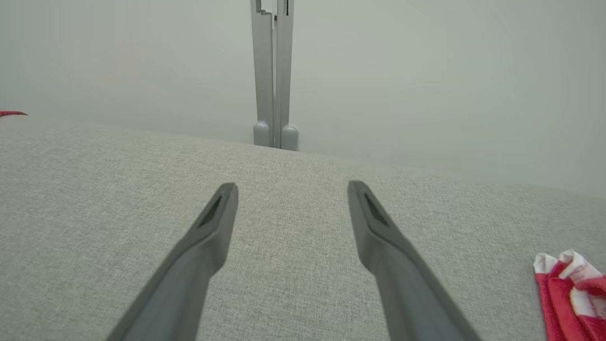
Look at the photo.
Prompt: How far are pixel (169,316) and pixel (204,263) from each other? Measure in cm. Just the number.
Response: 1.8

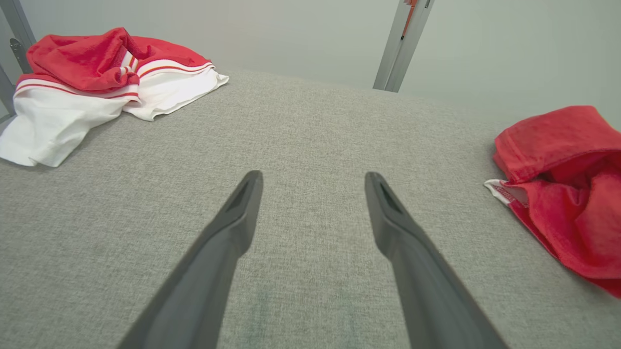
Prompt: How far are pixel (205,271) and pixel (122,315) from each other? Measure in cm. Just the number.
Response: 11.2

